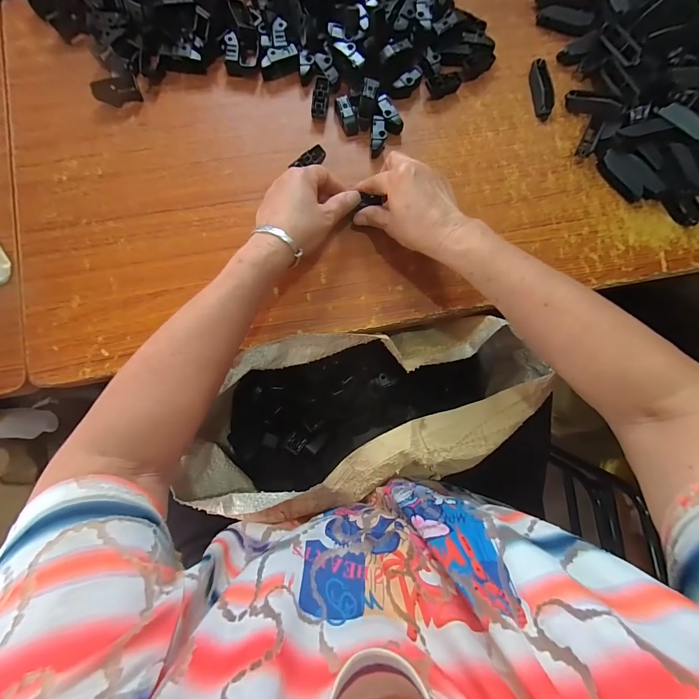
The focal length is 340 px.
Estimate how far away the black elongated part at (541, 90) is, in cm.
44.3
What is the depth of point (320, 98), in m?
0.418
